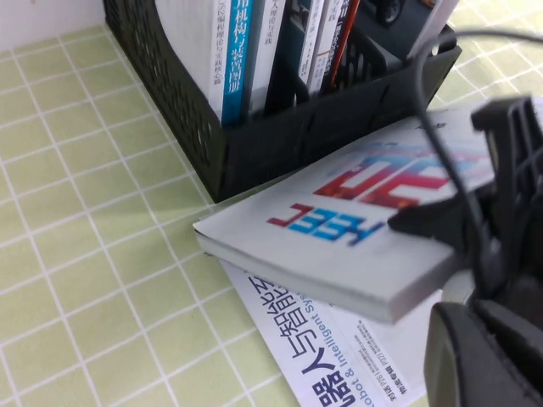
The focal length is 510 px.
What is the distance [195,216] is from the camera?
0.467 metres

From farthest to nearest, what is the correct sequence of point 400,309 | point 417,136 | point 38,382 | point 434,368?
point 417,136, point 38,382, point 400,309, point 434,368

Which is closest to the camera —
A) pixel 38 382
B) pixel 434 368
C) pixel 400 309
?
pixel 434 368

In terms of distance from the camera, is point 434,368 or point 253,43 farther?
point 253,43

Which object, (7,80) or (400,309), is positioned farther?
(7,80)

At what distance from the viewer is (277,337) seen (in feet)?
1.369

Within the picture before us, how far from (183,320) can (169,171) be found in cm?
14.8

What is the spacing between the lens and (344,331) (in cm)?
42.7

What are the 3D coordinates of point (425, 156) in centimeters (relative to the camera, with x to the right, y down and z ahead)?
(12.0, -4.2, 41.0)

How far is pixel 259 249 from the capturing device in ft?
1.156

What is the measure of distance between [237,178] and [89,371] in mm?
193

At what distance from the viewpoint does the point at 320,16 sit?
39.0 cm

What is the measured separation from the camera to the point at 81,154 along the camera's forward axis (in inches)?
19.20

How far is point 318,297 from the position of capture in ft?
0.986

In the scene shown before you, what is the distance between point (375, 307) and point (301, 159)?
0.824 ft

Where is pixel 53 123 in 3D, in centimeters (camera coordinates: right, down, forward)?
(-21.3, -8.3, 50.3)

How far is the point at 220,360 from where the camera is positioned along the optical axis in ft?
1.324

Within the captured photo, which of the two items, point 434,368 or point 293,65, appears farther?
point 293,65

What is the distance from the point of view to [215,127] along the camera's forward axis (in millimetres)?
405

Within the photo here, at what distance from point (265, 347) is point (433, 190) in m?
0.181

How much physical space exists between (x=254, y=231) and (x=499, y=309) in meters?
0.280

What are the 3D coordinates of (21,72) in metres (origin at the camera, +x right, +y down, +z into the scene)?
(-0.257, -0.139, 0.531)

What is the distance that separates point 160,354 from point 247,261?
4.36 inches
